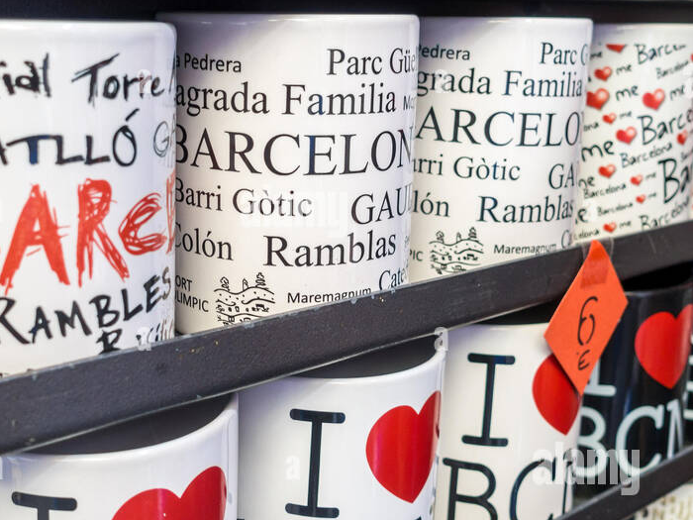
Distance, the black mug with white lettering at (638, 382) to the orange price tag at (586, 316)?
6.3 centimetres
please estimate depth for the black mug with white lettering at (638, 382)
48.3 centimetres
